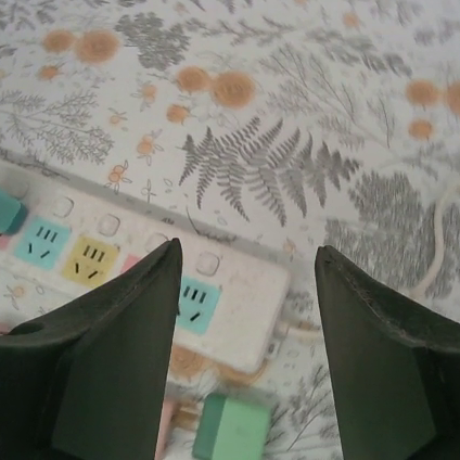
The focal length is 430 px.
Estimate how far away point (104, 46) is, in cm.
42.5
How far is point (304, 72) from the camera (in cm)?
40.7
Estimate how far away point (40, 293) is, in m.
0.342
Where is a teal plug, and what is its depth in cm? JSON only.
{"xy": [234, 426], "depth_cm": 28.1}
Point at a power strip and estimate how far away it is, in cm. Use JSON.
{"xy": [75, 240], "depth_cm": 32.5}
